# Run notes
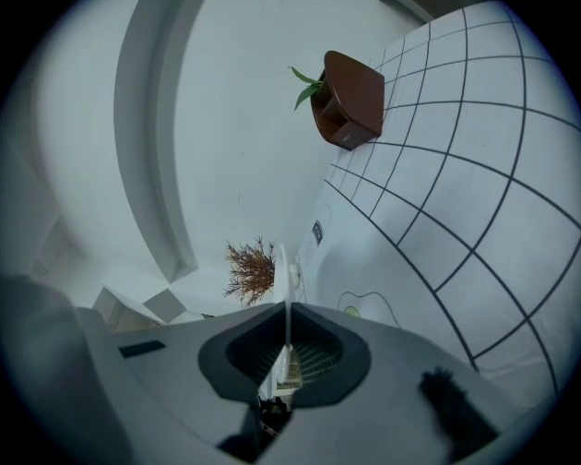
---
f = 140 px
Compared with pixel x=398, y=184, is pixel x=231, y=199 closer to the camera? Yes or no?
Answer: No.
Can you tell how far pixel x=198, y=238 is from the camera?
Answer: Around 662 mm.
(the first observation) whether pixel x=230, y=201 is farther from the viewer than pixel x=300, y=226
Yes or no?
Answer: No.
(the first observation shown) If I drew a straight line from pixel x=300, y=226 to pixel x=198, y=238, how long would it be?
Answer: Around 536 mm.
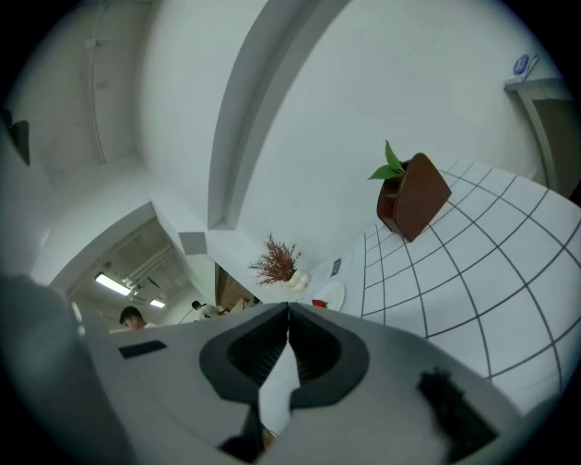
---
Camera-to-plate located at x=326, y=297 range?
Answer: Around 382 mm.
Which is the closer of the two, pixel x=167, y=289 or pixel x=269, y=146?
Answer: Pixel x=269, y=146.
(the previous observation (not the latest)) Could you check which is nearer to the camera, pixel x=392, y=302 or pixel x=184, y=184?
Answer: Pixel x=392, y=302.
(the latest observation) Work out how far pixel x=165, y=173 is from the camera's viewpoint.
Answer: Around 864 mm.
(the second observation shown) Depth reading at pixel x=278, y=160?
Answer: Around 582 mm.
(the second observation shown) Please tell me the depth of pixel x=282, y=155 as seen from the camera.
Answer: Around 561 mm.
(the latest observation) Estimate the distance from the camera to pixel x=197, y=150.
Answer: Around 559 mm.
